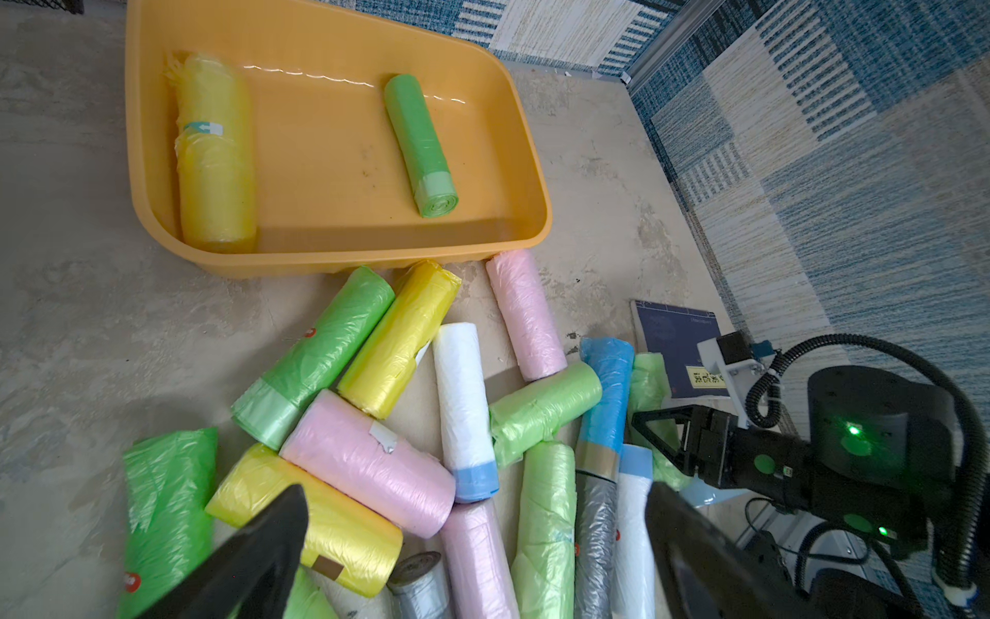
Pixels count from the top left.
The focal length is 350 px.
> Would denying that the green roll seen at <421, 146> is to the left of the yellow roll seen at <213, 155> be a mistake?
no
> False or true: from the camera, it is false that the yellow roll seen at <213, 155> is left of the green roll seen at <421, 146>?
false
